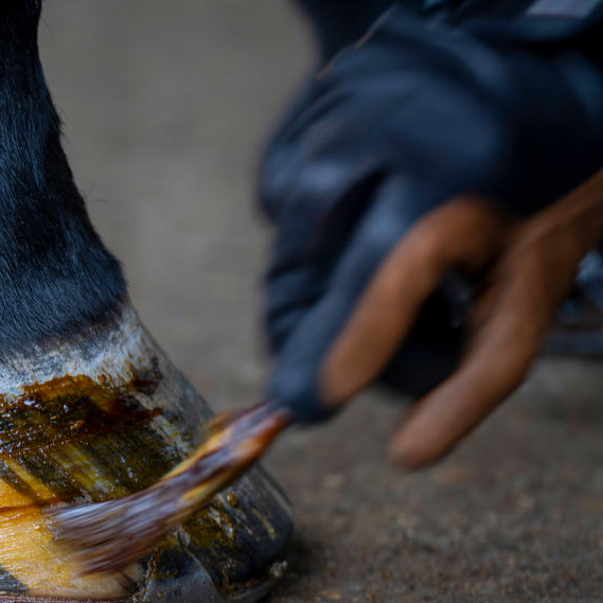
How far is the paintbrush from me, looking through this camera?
58.6 cm

